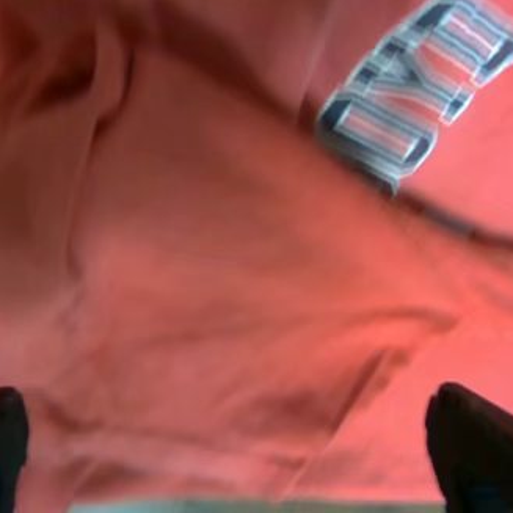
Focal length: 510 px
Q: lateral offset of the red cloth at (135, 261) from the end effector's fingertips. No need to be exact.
1in to the left, more or less.

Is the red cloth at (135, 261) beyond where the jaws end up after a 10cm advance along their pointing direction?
No.

